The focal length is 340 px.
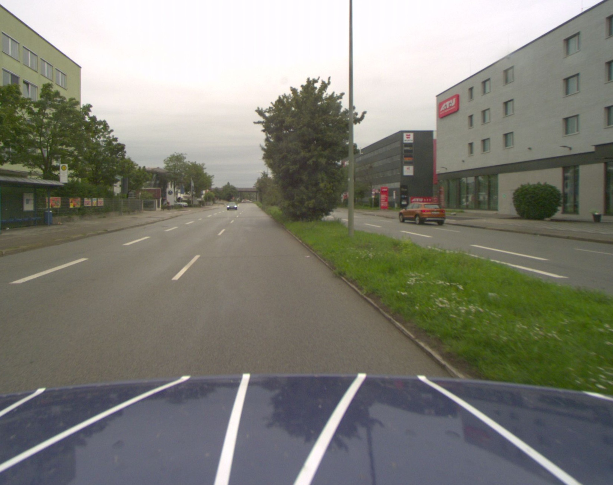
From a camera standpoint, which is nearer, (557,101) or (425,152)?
(557,101)

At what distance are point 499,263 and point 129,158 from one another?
3783 centimetres

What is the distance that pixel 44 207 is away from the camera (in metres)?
18.6

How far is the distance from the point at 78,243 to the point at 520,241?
18801mm

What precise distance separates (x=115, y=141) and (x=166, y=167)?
34905mm

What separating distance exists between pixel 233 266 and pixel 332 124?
1280 cm

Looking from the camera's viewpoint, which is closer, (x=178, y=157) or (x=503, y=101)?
(x=503, y=101)

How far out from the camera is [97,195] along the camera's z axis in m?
26.2

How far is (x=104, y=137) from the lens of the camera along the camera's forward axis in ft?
89.1

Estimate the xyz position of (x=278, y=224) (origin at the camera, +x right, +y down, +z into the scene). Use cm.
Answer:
(-207, -127, 2281)

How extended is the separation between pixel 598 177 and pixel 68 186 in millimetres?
38069

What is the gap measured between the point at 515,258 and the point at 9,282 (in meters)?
13.4

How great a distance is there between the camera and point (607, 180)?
27.8 m

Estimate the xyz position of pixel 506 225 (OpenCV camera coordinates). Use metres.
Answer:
(12.49, -1.31, 24.74)

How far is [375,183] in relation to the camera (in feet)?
200

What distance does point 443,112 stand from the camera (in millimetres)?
46293

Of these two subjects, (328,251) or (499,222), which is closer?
(328,251)

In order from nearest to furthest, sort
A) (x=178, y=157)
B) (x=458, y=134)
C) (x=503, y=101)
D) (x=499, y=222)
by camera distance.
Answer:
(x=499, y=222) < (x=503, y=101) < (x=458, y=134) < (x=178, y=157)

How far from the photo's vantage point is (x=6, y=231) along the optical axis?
48.2 ft

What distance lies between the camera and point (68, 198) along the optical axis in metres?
21.2

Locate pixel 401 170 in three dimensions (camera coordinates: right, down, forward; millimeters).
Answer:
(14199, -11398, 55998)

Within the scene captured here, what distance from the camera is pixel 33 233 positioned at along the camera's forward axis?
48.2 ft

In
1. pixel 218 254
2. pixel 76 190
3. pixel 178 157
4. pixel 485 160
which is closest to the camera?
pixel 218 254
